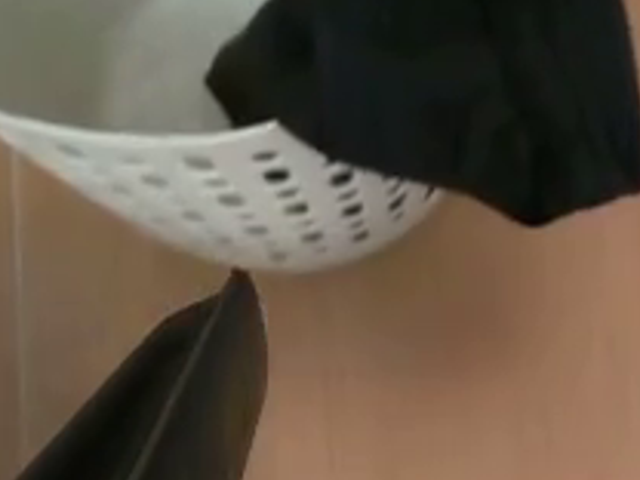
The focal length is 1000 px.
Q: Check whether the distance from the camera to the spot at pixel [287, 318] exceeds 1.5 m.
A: No.
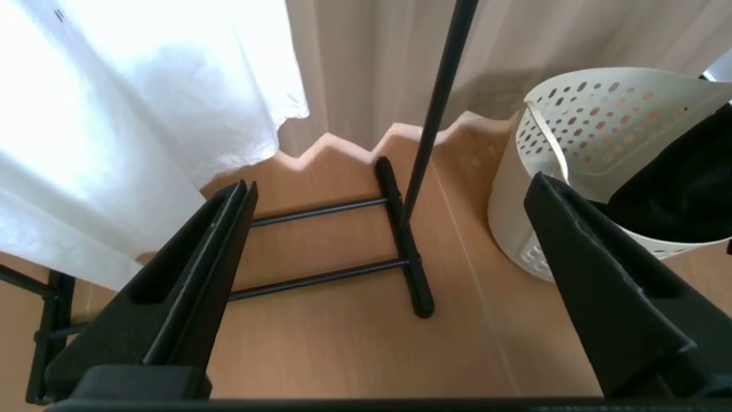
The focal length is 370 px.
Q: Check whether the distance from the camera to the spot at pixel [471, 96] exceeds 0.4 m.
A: Yes.
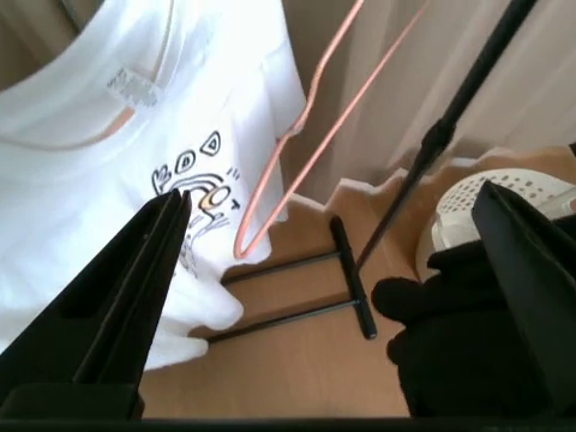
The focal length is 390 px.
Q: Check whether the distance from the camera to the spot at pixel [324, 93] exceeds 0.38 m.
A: Yes.
